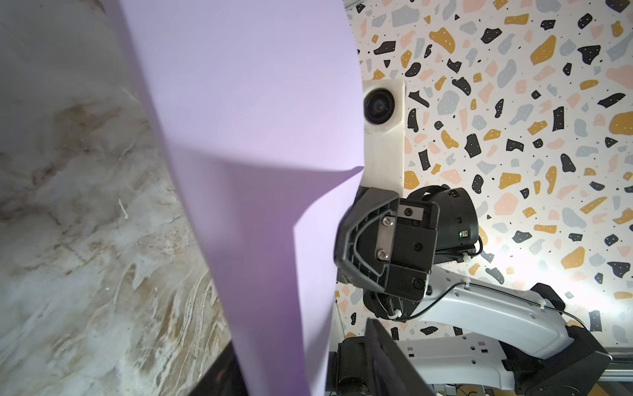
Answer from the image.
<question>What's the range from the camera to the surface at (511,285)?
[A] 24.7 inches [B] 49.8 inches [C] 70.7 inches [D] 35.1 inches</question>
<answer>[A] 24.7 inches</answer>
<question>What's the range from the camera to the surface at (474,354)?
[A] 13.2 inches [B] 6.1 inches [C] 8.9 inches [D] 19.4 inches</question>
<answer>[A] 13.2 inches</answer>
<question>What's the range from the camera to the surface at (173,236)?
[A] 18.0 inches [B] 9.6 inches</question>
<answer>[B] 9.6 inches</answer>
<question>What's the range from the camera to the surface at (426,375)?
[A] 21.9 inches [B] 13.5 inches</question>
<answer>[B] 13.5 inches</answer>
<question>What's the range from the camera to the surface at (529,79)?
[A] 100.1 inches [B] 22.4 inches [C] 47.4 inches [D] 211.6 inches</question>
<answer>[B] 22.4 inches</answer>
<question>What's the range from the camera to the surface at (168,215)?
[A] 20.8 inches [B] 9.6 inches</question>
<answer>[B] 9.6 inches</answer>
